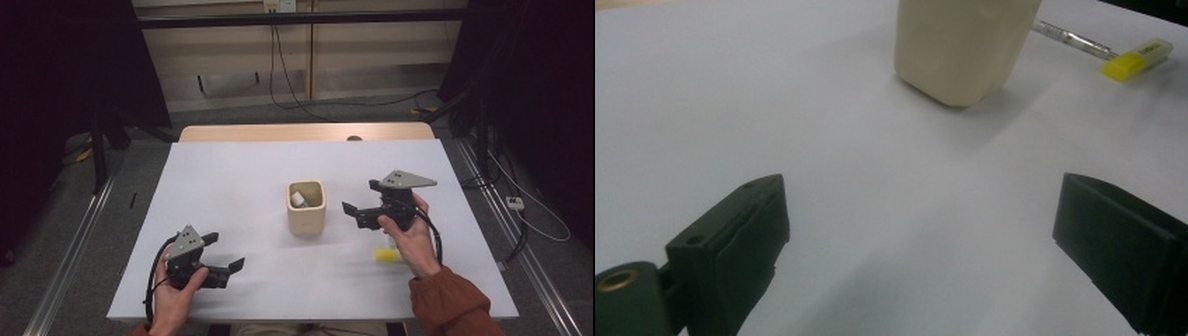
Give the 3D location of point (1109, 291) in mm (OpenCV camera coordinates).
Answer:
(53, 30, 73)

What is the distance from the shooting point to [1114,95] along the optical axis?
0.921 ft

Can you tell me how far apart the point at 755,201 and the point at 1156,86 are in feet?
1.27

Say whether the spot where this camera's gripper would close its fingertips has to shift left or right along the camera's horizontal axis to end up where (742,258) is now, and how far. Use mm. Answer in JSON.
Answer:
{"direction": "left", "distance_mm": 42}

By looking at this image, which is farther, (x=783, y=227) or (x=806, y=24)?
(x=806, y=24)

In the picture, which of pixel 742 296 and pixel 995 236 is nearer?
pixel 742 296

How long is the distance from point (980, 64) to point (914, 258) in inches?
5.29

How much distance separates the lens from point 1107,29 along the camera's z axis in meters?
0.39

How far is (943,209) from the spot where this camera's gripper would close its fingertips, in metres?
0.06

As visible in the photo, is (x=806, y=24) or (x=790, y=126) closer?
(x=790, y=126)

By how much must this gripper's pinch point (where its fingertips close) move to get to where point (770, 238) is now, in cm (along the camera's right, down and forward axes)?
(-4.0, 1.0, -3.6)

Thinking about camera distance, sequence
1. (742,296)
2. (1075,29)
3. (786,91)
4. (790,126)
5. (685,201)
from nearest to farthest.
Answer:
1. (742,296)
2. (685,201)
3. (790,126)
4. (786,91)
5. (1075,29)

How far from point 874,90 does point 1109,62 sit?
245 millimetres

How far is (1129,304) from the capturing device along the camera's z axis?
0.222 ft

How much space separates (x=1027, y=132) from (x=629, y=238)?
0.25 metres

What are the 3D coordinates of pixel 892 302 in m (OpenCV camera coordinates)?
(0.000, 0.060, 0.135)

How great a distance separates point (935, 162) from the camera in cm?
19.6

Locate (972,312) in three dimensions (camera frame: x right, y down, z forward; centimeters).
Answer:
(3.6, 6.5, 13.5)

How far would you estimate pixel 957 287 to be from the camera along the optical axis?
0.14 m

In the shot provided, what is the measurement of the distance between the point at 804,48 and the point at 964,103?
160mm

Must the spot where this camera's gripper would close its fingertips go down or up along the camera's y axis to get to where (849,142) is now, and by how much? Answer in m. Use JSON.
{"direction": "up", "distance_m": 0.025}

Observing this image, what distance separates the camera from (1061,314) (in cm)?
13.9

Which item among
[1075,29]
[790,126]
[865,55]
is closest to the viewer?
[790,126]

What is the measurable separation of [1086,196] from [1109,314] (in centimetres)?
10.0

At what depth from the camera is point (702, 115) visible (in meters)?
0.20

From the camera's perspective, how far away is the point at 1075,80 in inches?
11.55

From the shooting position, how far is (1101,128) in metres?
0.24
